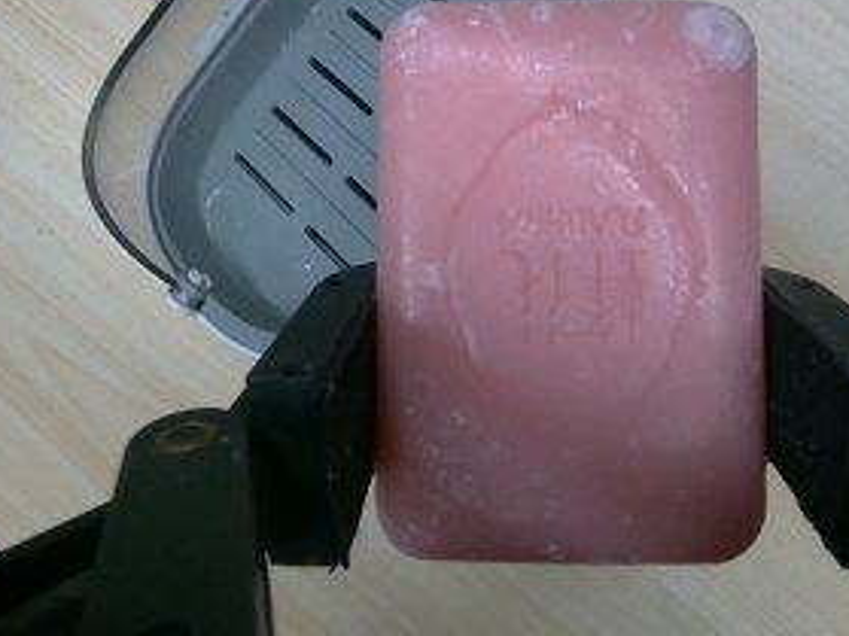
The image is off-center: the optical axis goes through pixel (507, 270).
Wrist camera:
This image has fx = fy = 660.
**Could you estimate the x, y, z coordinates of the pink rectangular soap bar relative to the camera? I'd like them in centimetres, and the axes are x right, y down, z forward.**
0.8, 0.3, 8.2

